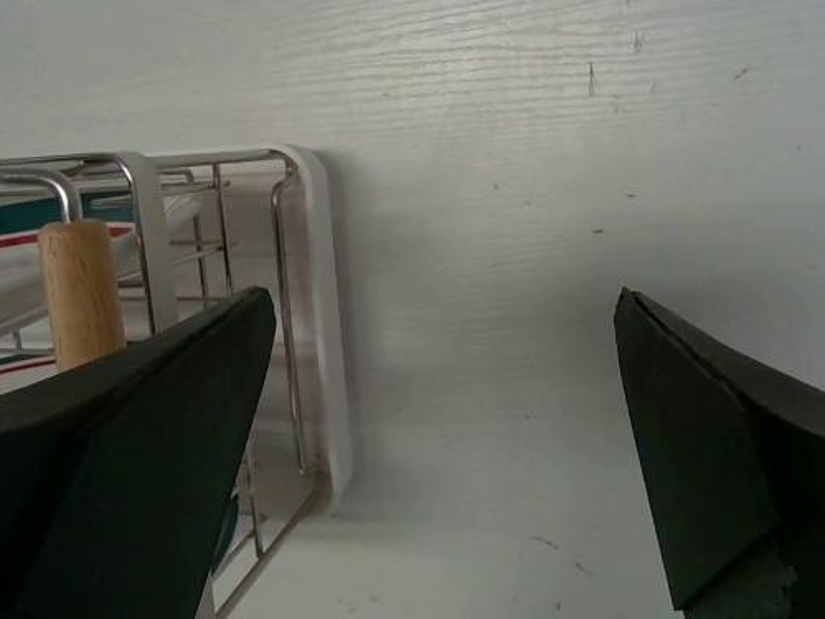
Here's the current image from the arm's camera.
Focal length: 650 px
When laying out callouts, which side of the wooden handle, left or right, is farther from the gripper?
Left.
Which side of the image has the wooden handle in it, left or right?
Left.
